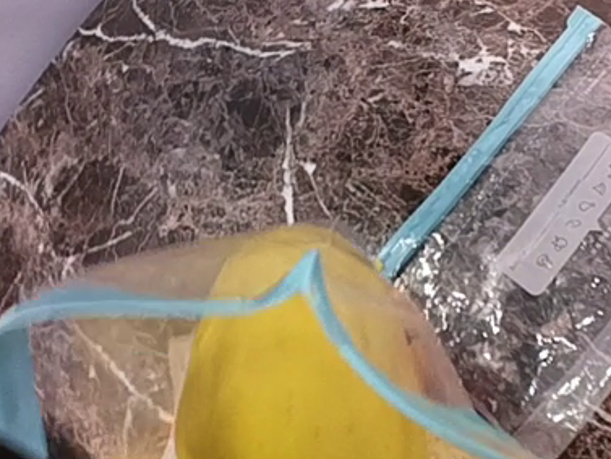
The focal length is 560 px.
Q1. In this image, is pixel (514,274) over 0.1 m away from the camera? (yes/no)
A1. Yes.

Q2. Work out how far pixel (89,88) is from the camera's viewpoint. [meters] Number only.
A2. 0.453

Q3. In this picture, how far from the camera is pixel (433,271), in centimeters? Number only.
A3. 26.1

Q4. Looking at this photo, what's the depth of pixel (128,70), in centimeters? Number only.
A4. 43.4

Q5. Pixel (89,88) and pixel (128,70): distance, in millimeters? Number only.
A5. 47

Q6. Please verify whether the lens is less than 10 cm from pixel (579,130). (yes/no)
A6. No.

